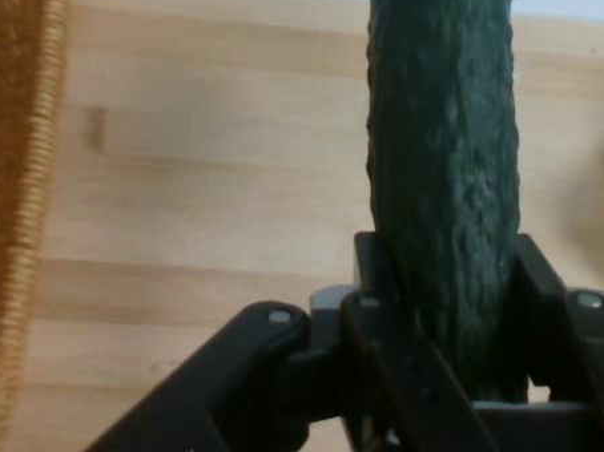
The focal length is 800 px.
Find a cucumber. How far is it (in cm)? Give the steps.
Location: (443, 105)
Endpoints: (369, 111), (514, 105)
Apparent size = √((514 − 369)² + (111 − 105)²) = 145 px
True size ≈ 2.8 cm
Depth = focal length × true size / apparent size = 800 × 2.8 / 145 = 15.4 cm
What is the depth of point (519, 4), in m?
0.411
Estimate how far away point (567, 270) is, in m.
0.360
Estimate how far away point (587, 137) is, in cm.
38.7
